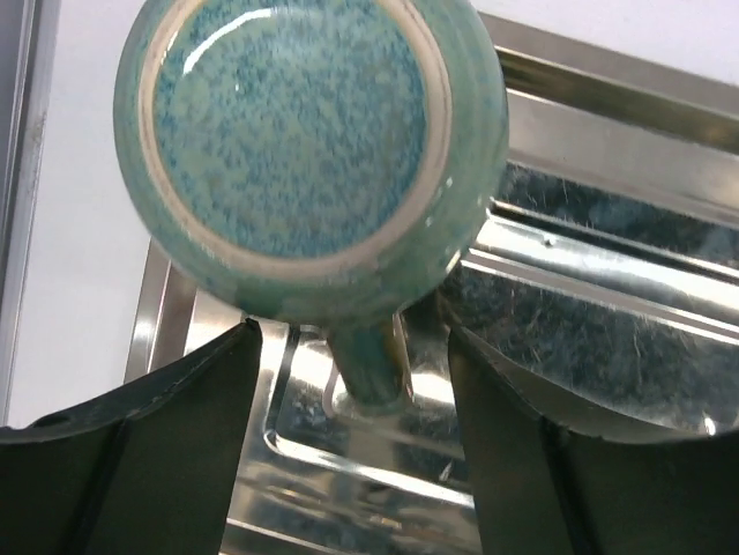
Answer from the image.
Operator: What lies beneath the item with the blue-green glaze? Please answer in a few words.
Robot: A shiny metal tray-like surface
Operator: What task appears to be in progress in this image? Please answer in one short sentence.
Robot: The gripper appears to be picking up or placing an upside-down mug by its handle.
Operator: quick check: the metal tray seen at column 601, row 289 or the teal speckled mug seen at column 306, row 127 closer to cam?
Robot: The teal speckled mug.
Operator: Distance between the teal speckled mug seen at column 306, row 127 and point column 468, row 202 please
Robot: About 41 mm.
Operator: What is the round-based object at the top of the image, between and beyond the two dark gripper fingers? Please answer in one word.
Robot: Mug
